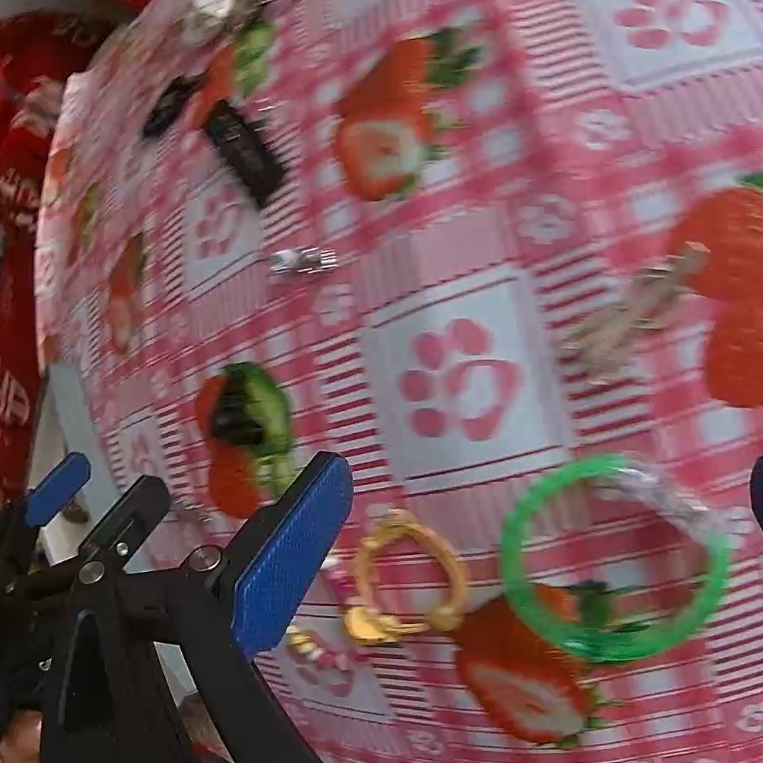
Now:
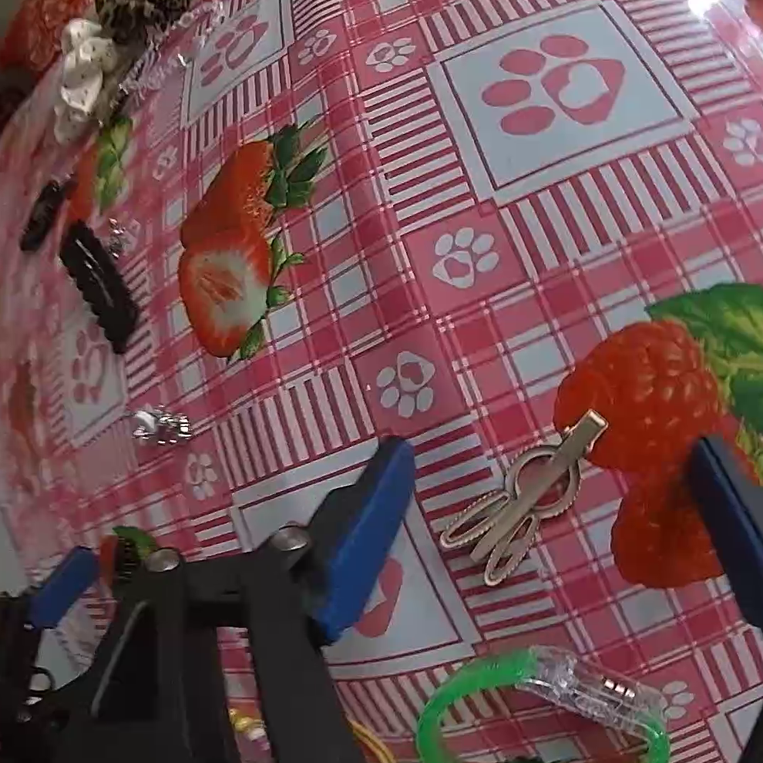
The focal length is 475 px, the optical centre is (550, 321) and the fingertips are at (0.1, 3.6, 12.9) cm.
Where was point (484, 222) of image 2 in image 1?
[616, 106]
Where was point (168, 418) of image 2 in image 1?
[312, 252]
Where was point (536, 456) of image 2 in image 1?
[649, 278]
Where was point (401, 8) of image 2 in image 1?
out of view
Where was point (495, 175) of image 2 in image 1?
[626, 74]
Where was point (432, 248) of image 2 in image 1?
[574, 121]
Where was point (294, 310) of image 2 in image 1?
[447, 164]
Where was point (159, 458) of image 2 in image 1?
[290, 293]
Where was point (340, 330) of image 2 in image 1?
[489, 178]
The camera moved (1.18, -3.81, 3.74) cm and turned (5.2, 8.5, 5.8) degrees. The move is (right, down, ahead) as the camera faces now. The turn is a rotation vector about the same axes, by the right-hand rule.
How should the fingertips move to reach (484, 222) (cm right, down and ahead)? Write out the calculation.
Same point in image 1: (616, 106)
Lens distortion: too large to triangulate
Depth ≈ 13.8 cm
Right of the camera = (x - centre x) * depth / focal length = (484 - 550) * 13.8 / 475 = -1.9 cm
Down from the camera = (y - centre y) * depth / focal length = (222 - 321) * 13.8 / 475 = -2.9 cm
From the fingertips = (right, down, depth) - fingertips = (-1.9, -2.9, 13.8) - (0.1, 3.6, 12.9) = (-2.0, -6.5, 0.9) cm
Between the fingers? no
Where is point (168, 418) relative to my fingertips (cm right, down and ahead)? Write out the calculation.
Same point in image 1: (312, 252)
Lens distortion: too large to triangulate
Depth ≈ 13.7 cm
Right of the camera ≈ -14.8 cm
Down from the camera ≈ 3.7 cm
From the fingertips = (right, down, depth) - fingertips = (-14.8, 3.7, 13.7) - (0.1, 3.6, 12.9) = (-14.9, 0.1, 0.8) cm
Between the fingers? no
